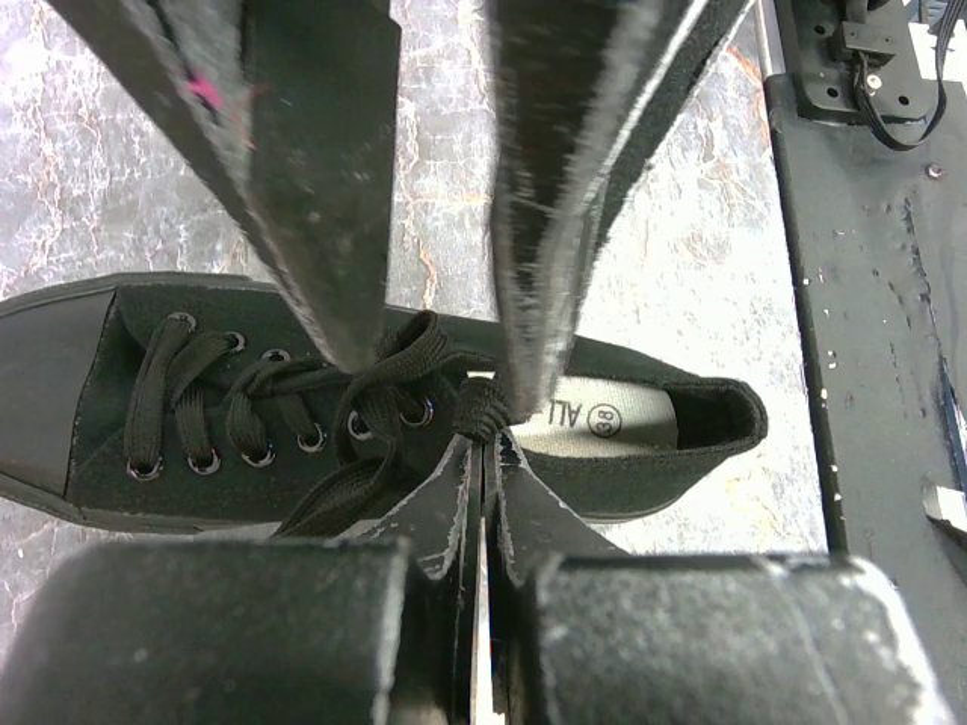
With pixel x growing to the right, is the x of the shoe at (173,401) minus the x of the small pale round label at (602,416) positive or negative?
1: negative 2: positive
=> 1: negative
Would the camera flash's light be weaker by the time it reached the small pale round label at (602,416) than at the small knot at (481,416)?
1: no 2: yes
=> 2: yes
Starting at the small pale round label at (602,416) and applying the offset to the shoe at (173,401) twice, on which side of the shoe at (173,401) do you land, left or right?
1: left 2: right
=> 1: left
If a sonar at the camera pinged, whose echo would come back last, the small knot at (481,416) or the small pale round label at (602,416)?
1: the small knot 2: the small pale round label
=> 2: the small pale round label
